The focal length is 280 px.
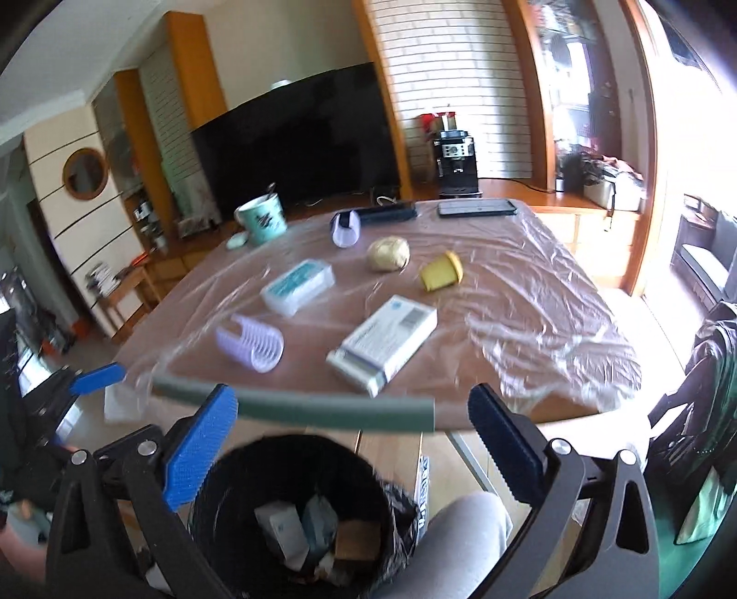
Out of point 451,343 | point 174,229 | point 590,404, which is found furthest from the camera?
point 174,229

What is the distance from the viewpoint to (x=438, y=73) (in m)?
1.20

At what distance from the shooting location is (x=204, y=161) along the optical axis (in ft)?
4.85

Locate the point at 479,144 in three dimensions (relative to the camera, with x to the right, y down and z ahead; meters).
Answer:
(0.786, -1.037, 1.435)

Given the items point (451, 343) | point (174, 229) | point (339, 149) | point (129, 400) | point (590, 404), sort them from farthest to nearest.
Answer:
point (174, 229), point (339, 149), point (129, 400), point (451, 343), point (590, 404)

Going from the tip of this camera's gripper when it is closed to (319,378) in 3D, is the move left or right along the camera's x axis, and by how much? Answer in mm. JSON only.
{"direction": "left", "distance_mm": 31}

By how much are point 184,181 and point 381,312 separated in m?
2.57

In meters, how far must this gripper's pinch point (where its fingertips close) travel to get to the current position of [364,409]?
0.07

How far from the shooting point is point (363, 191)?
150.0cm

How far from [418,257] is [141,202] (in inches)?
115.34

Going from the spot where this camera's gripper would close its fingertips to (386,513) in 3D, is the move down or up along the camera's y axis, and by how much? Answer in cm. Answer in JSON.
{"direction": "down", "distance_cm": 15.5}

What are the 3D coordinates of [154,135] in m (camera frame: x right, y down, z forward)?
(-1.830, -1.596, 1.733)

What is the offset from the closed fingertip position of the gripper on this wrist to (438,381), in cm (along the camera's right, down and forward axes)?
(6.4, 1.9, 7.9)

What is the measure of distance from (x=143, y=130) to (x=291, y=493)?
2878 mm

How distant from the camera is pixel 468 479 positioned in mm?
779

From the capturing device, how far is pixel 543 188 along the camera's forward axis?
1.28m

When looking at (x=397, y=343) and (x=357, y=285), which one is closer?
(x=397, y=343)

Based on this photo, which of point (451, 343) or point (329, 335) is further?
point (329, 335)

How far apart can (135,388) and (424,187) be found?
169.6 centimetres

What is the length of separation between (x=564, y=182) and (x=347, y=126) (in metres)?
1.28

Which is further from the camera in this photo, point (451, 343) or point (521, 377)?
point (451, 343)

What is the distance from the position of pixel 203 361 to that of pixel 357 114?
4.581ft

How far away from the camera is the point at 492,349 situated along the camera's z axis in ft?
0.71

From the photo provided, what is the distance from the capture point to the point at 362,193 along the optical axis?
1.61 m

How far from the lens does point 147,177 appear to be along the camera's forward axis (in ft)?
5.88

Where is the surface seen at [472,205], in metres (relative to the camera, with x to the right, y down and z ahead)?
(0.216, -0.191, 0.463)

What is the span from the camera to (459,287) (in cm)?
29.4
